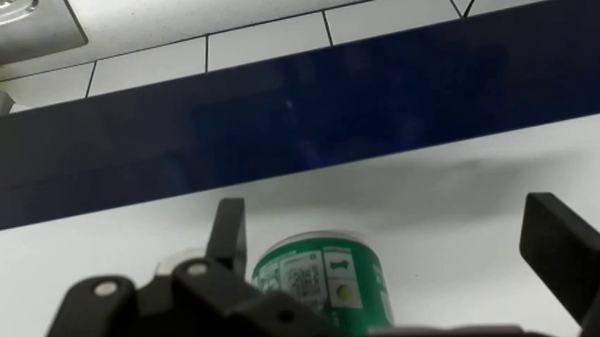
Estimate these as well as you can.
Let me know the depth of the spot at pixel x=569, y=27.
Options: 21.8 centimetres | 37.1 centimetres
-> 21.8 centimetres
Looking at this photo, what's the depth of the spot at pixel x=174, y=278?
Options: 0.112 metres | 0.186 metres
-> 0.112 metres
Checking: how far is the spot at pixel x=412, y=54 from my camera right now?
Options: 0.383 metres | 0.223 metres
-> 0.223 metres
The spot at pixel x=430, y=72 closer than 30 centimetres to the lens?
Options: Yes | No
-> Yes
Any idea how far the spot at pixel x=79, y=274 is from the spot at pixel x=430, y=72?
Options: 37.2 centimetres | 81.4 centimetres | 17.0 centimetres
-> 17.0 centimetres
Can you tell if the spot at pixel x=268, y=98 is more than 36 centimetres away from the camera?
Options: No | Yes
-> No
